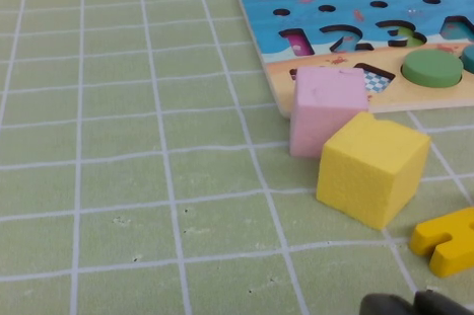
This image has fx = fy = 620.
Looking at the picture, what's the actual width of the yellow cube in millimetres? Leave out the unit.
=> 51
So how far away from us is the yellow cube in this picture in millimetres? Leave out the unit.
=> 288
